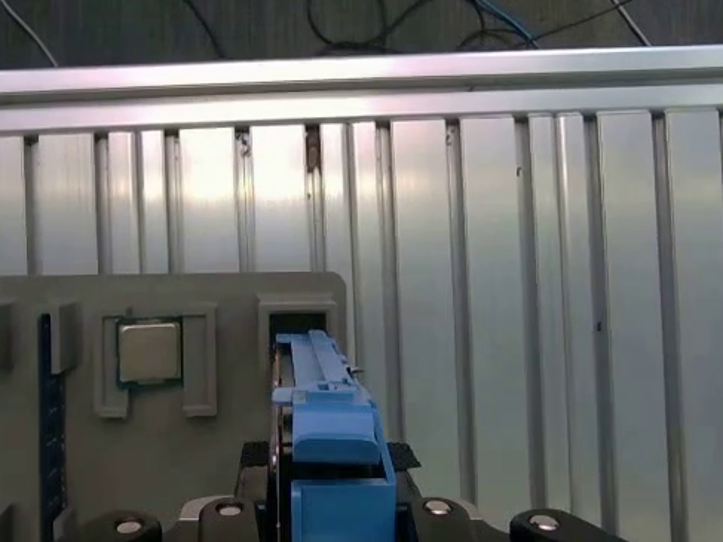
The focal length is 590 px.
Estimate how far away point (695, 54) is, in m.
0.34
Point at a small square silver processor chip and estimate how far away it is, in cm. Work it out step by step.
Pixel: (150, 352)
Edges: (118, 352), (180, 352)
Size in pixels = 180 - 118 = 62 px
True size ≈ 3.3 cm
Depth = focal length · true size / size in pixels = 590 · 3.3 / 62 = 31.4 cm
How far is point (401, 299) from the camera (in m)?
0.33
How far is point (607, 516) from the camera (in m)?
0.33
